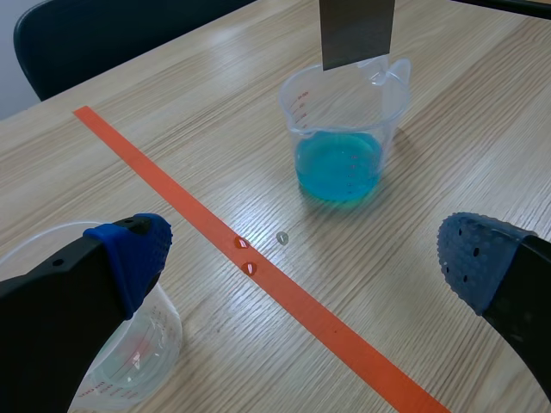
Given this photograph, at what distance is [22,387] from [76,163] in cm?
35.4

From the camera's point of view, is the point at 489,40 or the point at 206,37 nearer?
the point at 489,40

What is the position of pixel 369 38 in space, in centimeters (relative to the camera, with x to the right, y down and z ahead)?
(5.4, -10.4, 19.9)

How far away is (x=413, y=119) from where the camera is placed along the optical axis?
353 millimetres

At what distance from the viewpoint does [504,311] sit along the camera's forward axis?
8.2 centimetres

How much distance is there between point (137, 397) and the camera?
0.203 m

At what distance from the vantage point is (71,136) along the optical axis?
39.6 centimetres

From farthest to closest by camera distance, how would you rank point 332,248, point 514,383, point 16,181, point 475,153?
point 16,181 > point 475,153 > point 332,248 > point 514,383

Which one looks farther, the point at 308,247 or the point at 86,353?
the point at 308,247

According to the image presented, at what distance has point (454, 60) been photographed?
1.363 ft

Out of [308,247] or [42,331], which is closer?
[42,331]

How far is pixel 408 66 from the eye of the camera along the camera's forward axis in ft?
0.892

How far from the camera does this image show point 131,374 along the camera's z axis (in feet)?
0.580

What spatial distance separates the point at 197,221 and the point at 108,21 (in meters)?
0.419

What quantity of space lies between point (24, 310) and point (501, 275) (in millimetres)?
105

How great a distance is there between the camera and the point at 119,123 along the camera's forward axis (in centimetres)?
40.4

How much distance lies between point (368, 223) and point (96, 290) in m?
0.227

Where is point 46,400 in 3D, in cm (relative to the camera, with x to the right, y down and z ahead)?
(-4.9, 4.0, 7.1)

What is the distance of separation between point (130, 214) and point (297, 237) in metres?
0.155

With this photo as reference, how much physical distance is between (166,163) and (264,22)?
13.16 inches

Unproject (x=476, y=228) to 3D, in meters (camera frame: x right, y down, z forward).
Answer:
(0.053, 0.004, 0.089)

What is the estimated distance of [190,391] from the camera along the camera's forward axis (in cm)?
21.0

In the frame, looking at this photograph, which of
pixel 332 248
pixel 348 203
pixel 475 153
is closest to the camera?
pixel 332 248
